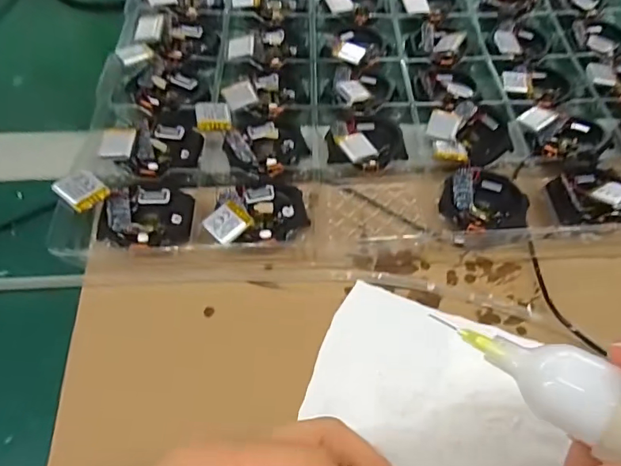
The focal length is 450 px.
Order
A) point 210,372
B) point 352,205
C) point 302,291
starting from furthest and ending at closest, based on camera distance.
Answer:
point 352,205 > point 302,291 > point 210,372

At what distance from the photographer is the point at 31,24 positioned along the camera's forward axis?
0.489m

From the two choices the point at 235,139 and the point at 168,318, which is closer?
the point at 168,318

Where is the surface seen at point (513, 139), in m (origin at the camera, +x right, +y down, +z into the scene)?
(0.140, -0.064, 0.302)

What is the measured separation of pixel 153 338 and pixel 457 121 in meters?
0.238

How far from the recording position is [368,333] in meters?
0.241

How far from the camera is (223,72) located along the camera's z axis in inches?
14.10

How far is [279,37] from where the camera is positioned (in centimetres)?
38.5

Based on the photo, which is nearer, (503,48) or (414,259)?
(414,259)

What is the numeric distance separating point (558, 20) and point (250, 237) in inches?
12.87

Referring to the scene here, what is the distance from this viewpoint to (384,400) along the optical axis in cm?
22.1

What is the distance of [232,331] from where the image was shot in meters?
0.254

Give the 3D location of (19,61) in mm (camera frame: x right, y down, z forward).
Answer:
(-284, -166, 493)

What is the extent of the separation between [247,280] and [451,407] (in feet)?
0.440

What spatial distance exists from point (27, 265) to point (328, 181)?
18.8 cm

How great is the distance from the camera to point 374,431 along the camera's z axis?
0.213m

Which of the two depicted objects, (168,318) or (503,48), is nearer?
(168,318)

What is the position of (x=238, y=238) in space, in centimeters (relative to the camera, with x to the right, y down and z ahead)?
(-4.1, 0.4, 26.8)

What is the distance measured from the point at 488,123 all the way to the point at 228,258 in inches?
7.85

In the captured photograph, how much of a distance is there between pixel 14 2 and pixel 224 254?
0.380 meters

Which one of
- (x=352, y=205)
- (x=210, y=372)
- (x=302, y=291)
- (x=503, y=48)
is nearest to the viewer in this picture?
(x=210, y=372)

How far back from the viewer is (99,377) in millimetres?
239

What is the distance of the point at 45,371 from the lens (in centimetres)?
25.0
